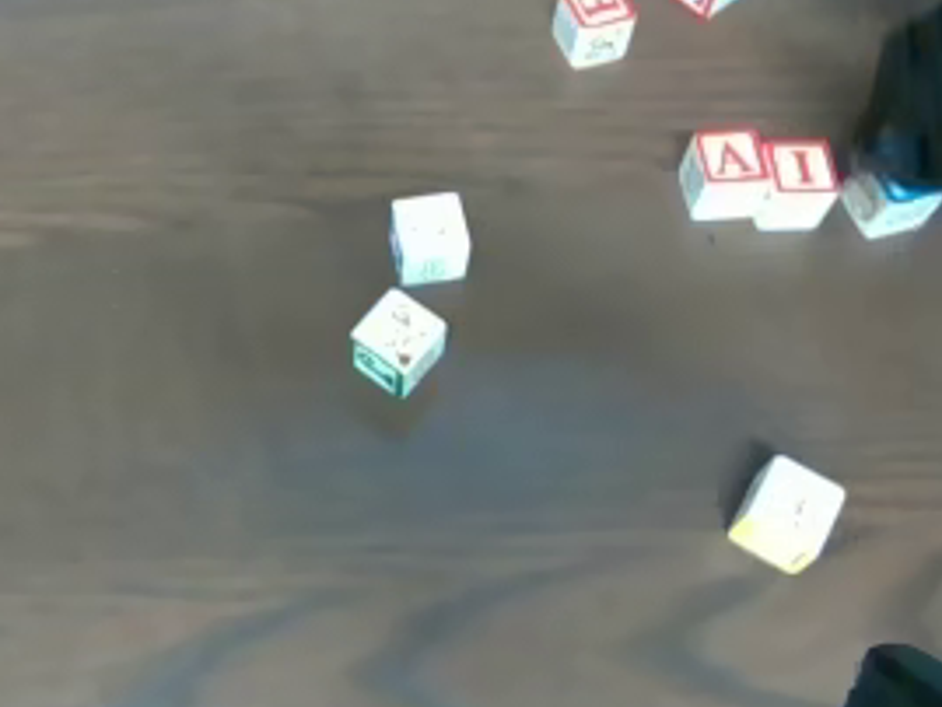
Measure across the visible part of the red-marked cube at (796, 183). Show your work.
Physical size ~ 4.0 cm
Edges: (796, 141), (796, 229)
Size in pixels = 229 - 141 = 88 px
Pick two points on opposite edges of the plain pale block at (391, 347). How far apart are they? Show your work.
Physical size ~ 3.6 cm
Edges: (372, 375), (421, 307)
Size in pixels = sqrt((421 - 372)**2 + (375 - 307)**2) = 84 px
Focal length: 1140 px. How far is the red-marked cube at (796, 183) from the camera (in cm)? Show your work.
Depth = focal length * physical size / size in pixels = 1140 * 4.0 / 88 = 51.8 cm
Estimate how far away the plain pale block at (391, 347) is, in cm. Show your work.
Depth = focal length * physical size / size in pixels = 1140 * 3.6 / 84 = 48.9 cm
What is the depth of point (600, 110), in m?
0.573
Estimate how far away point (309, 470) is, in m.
0.486
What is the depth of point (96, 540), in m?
0.474
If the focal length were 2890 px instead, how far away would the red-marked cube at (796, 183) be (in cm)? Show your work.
Depth = focal length * physical size / size in pixels = 2890 * 4.0 / 88 = 131.4 cm
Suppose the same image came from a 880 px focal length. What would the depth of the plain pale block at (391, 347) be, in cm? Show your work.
Depth = focal length * physical size / size in pixels = 880 * 3.6 / 84 = 37.7 cm
